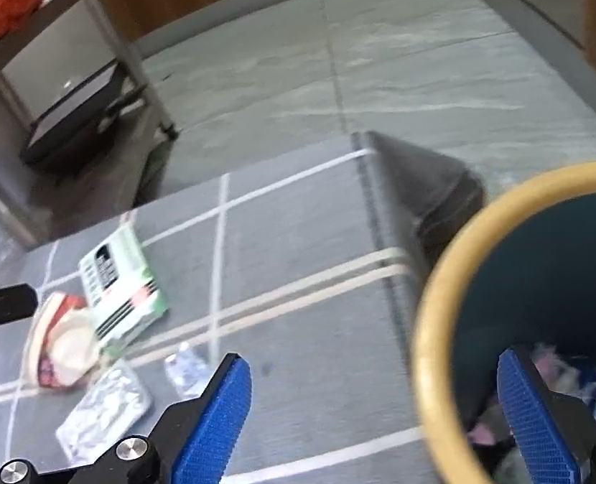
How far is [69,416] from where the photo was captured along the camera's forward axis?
0.318 metres

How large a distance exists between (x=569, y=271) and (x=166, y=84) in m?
1.332

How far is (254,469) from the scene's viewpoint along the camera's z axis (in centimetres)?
23.8

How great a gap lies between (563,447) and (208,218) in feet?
1.210

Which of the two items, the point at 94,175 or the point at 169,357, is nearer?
the point at 169,357

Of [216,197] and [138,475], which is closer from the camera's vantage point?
[138,475]

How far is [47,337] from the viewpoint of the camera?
14.06 inches

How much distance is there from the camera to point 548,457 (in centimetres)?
7.1

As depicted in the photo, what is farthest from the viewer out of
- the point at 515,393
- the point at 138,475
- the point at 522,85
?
the point at 522,85

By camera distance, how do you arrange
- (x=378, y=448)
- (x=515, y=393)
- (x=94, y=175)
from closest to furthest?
(x=515, y=393) → (x=378, y=448) → (x=94, y=175)

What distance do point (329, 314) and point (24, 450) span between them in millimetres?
314

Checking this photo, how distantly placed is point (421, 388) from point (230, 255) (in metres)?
0.208

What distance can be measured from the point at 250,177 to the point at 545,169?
1.466ft

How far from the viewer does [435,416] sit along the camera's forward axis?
188mm

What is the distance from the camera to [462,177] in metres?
0.437

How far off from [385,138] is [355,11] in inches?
39.17

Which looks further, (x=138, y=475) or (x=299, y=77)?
(x=299, y=77)

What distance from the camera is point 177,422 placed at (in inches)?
3.49

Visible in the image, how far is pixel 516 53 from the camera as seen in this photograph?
79.4 centimetres

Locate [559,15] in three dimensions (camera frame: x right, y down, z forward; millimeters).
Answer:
(439, -406, 598)

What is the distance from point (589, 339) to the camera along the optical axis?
342mm

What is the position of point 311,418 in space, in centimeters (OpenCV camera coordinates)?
(0.5, 10.4, 24.7)

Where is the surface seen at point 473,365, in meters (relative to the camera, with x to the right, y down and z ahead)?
(0.120, 0.086, 0.281)
